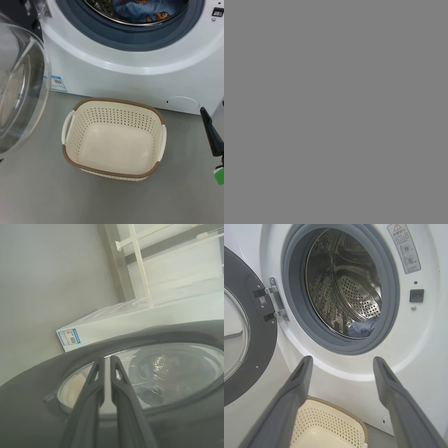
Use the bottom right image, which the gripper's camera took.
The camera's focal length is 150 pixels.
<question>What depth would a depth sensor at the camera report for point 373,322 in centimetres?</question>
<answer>~49.2 centimeters</answer>
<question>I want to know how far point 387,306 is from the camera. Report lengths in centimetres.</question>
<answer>~30.8 centimeters</answer>
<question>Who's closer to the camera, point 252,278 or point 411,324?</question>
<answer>point 411,324</answer>
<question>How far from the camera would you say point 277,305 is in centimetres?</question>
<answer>~50.2 centimeters</answer>
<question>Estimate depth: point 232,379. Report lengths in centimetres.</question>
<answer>~47.6 centimeters</answer>
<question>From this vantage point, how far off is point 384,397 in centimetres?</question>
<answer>~8.1 centimeters</answer>
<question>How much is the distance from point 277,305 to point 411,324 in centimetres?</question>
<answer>~40.0 centimeters</answer>
